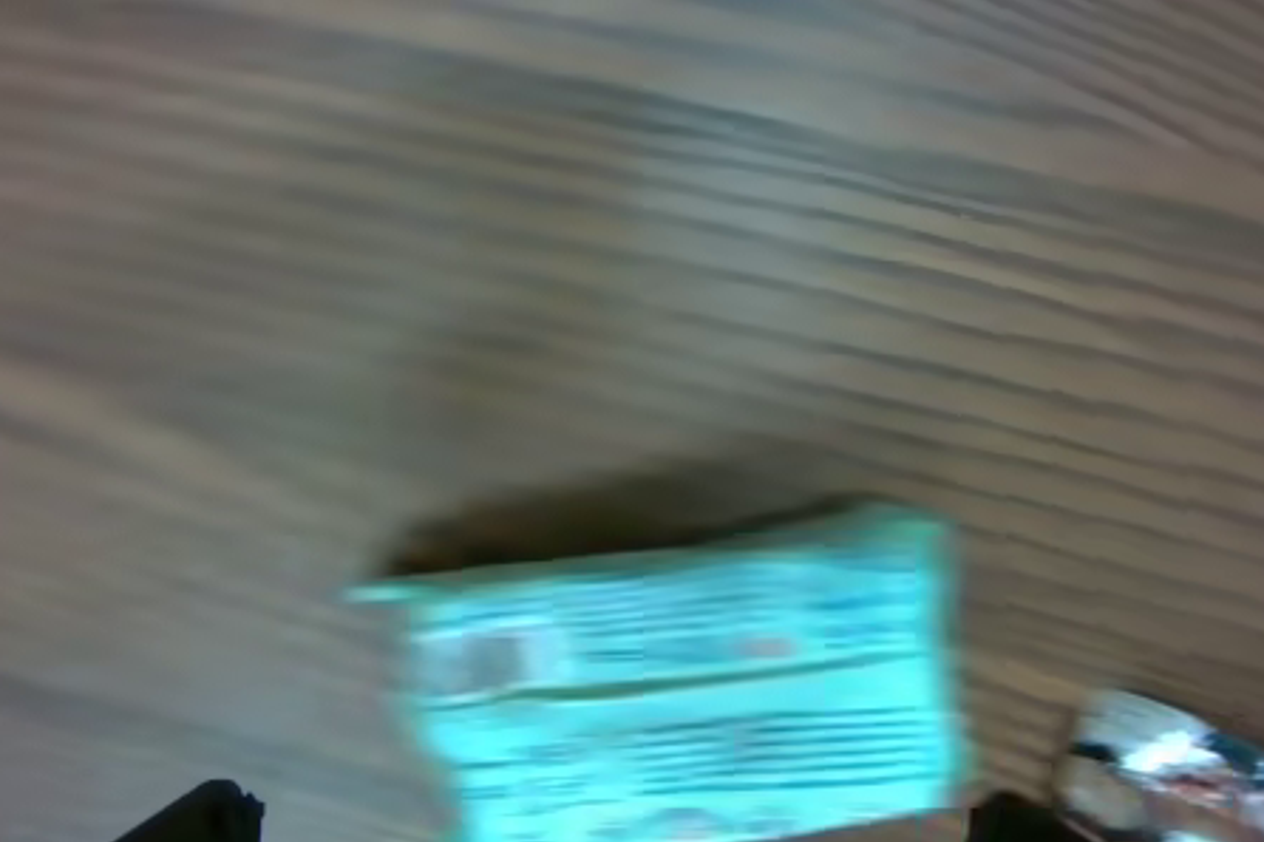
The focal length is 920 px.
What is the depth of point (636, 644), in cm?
19.0
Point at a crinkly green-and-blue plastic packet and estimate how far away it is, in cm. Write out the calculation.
Position in the image: (673, 701)
Endpoints: (419, 739), (950, 652)
Apparent size = sqrt((950 - 419)**2 + (739 - 652)**2) = 538 px
Real size ~ 11.4 cm
Distance = focal length * real size / apparent size = 920 * 11.4 / 538 = 19.5 cm
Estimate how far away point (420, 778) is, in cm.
22.5
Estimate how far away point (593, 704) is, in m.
0.194
